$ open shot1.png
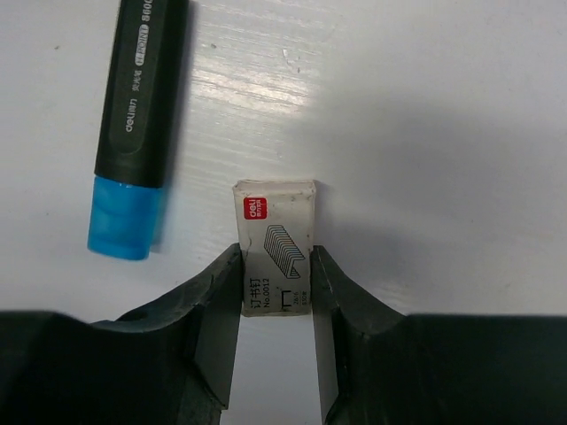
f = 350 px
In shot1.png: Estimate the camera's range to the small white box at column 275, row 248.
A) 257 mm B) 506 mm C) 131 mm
C) 131 mm
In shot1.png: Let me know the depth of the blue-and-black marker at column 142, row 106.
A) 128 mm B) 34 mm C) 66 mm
A) 128 mm
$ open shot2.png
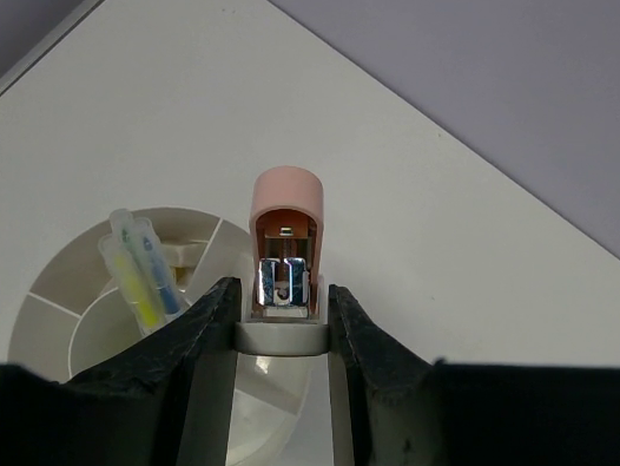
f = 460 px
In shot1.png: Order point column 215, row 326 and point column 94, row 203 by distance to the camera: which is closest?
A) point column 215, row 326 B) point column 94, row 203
A) point column 215, row 326
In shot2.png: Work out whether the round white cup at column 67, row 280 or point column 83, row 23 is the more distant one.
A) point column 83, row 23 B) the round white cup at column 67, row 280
A) point column 83, row 23
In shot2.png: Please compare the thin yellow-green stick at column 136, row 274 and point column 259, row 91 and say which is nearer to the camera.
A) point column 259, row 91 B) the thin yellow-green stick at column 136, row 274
B) the thin yellow-green stick at column 136, row 274
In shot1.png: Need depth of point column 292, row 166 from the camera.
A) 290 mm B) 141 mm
B) 141 mm
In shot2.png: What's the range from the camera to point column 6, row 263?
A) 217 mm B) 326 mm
B) 326 mm
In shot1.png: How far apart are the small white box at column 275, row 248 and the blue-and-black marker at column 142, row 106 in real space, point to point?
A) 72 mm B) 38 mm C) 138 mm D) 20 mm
A) 72 mm
